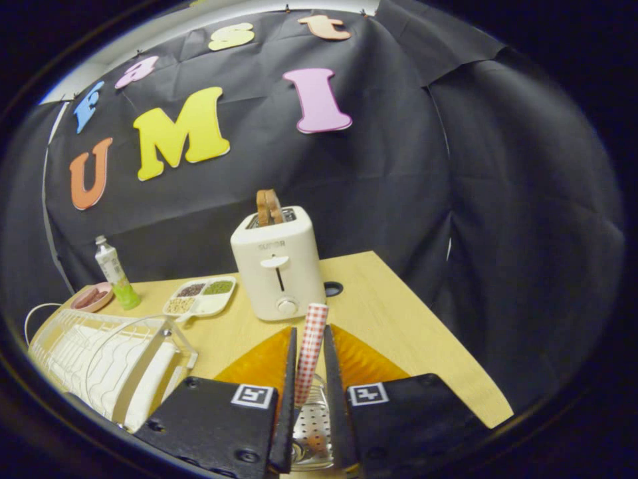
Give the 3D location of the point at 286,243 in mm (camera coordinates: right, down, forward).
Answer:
(-41, 5, 274)

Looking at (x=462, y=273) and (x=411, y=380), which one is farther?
(x=462, y=273)

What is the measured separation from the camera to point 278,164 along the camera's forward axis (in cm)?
55.9

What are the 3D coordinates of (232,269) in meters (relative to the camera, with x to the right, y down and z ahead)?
(-0.268, 0.104, 0.621)

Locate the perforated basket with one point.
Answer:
(312,433)

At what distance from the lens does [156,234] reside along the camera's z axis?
0.55 m

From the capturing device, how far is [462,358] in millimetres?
176

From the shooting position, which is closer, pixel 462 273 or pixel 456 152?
pixel 456 152

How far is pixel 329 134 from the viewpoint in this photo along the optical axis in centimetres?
55.2

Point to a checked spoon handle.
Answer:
(312, 343)

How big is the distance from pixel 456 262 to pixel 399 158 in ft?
1.52

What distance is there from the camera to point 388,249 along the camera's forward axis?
66.8 centimetres

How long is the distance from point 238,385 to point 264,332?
0.869 ft

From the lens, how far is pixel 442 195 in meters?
0.63

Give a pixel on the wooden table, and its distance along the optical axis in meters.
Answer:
[397,319], 0.290 meters

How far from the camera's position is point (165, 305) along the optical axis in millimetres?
350

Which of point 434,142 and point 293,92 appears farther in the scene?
point 434,142

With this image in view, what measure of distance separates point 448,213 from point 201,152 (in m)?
0.84

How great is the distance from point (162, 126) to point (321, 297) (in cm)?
75.5

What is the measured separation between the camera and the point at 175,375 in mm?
176
